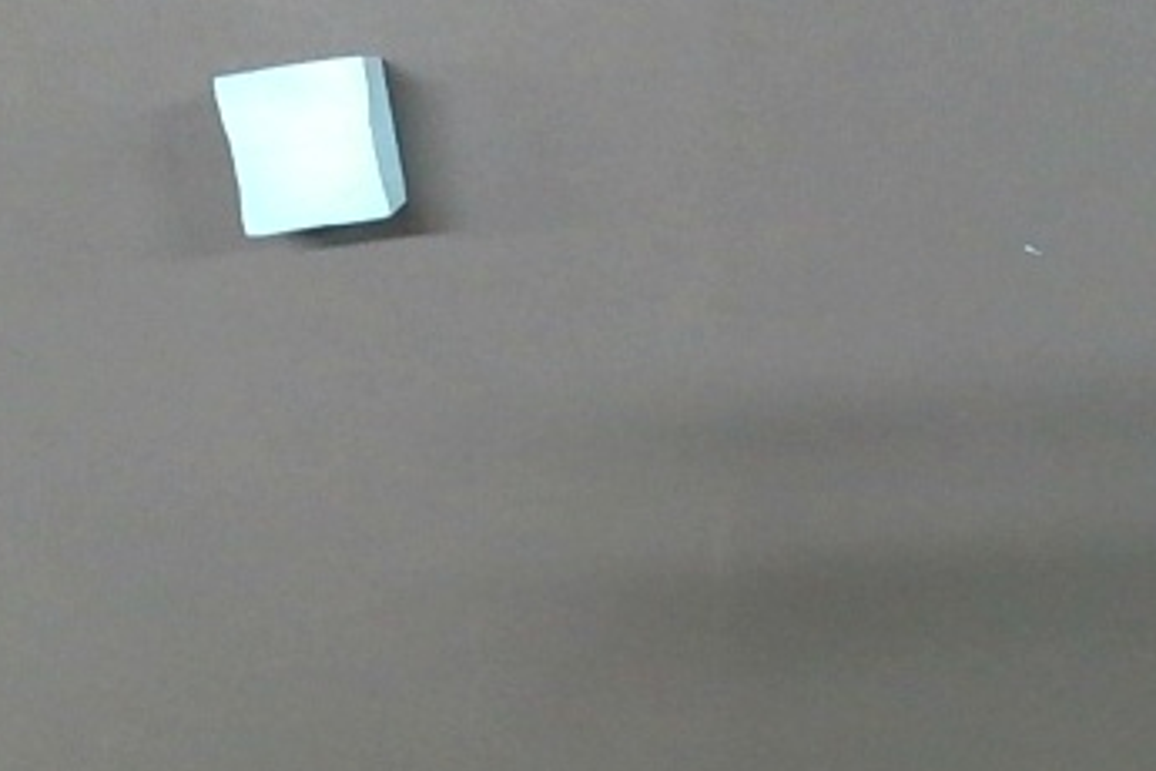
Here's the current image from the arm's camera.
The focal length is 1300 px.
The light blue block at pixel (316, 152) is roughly 6.2 cm across.
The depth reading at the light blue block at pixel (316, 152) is 49.6 cm.
